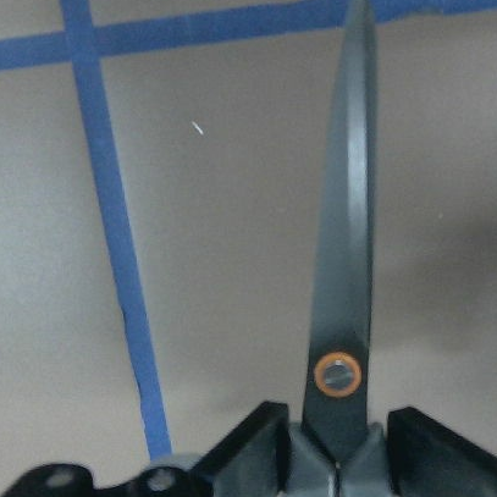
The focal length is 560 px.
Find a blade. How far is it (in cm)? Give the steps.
Position in the image: (333, 419)
Opposite edges: (320, 225), (372, 227)
Size in pixels = sqrt((372 - 320)**2 + (227 - 225)**2) = 52 px
True size ~ 1.3 cm
Distance from the camera = focal length * true size / size in pixels = 560 * 1.3 / 52 = 14.0 cm
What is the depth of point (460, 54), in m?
0.18
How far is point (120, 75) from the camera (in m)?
0.19
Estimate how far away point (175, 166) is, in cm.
19.7
